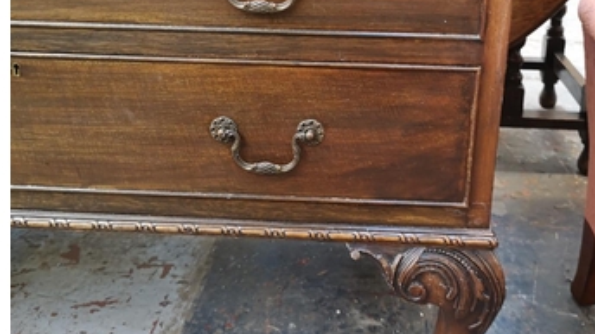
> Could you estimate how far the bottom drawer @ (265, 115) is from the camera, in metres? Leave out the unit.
0.806
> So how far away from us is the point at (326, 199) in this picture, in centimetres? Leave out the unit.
82.4
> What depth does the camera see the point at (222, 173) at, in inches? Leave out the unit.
32.6
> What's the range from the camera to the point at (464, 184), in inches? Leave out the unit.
31.9
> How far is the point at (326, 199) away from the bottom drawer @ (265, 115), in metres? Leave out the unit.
0.105
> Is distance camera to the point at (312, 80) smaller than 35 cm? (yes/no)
No.
